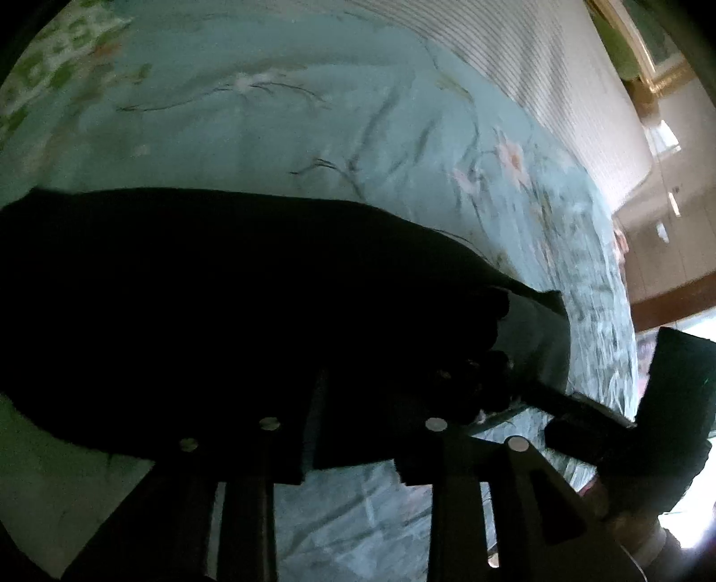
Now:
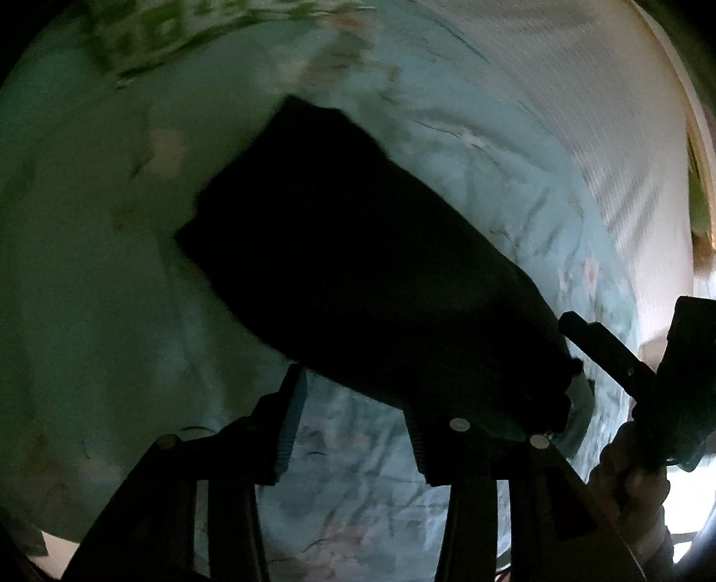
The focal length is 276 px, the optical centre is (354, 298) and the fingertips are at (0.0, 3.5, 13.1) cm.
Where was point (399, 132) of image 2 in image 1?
[132, 137]
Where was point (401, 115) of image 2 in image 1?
[140, 116]
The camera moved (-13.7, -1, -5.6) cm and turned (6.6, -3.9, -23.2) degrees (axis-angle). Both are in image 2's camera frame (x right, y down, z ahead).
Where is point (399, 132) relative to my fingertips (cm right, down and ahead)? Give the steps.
Match in image 1: (132, 137)
Lens distortion: too large to triangulate
Depth ≈ 21.0 cm
Right of the camera ≈ 4.0 cm
Down from the camera ≈ -14.6 cm
Offset = (right, down, depth) − fingertips = (4.0, -14.6, 21.0) − (0.0, 3.5, 13.1) = (4.0, -18.1, 7.9) cm
Between the fingers? no
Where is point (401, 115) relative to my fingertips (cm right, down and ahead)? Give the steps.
Match in image 1: (140, 116)
Lens distortion: too large to triangulate
Depth ≈ 21.5 cm
Right of the camera ≈ 4.4 cm
Down from the camera ≈ -17.1 cm
Offset = (right, down, depth) − fingertips = (4.4, -17.1, 21.5) − (0.0, 3.5, 13.1) = (4.4, -20.6, 8.4) cm
Between the fingers? no
